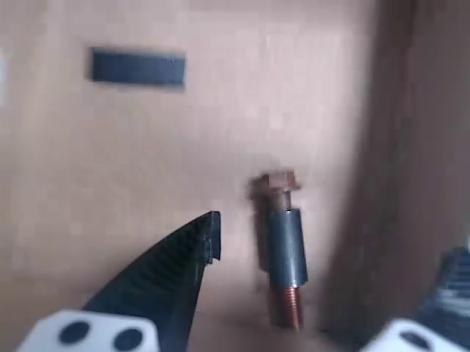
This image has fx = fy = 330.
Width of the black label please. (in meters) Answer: about 0.019 meters
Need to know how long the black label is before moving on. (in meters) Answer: about 0.050 meters
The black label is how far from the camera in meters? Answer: about 0.172 meters
